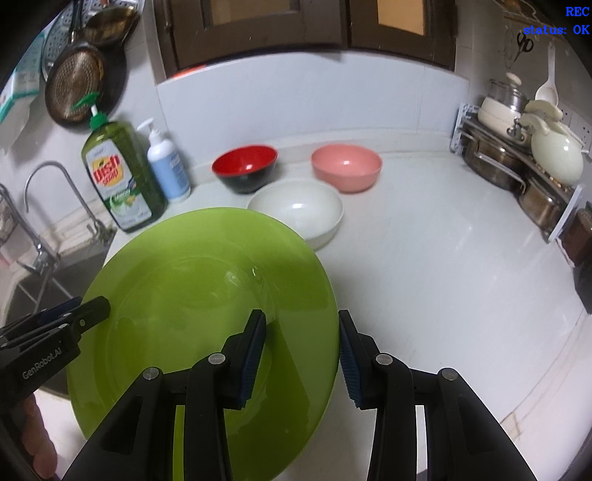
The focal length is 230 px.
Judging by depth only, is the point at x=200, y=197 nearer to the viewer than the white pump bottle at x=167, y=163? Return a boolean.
False
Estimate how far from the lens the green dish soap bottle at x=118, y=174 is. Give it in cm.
26.9
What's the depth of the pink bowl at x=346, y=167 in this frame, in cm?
39.7
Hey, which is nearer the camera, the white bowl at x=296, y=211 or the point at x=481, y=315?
point at x=481, y=315
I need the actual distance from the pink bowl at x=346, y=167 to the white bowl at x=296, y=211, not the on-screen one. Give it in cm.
15.4
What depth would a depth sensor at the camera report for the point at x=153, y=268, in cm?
16.0
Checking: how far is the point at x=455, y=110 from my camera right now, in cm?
41.0
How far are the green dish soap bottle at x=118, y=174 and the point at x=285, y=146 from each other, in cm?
31.8
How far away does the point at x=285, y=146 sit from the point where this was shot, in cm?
42.2
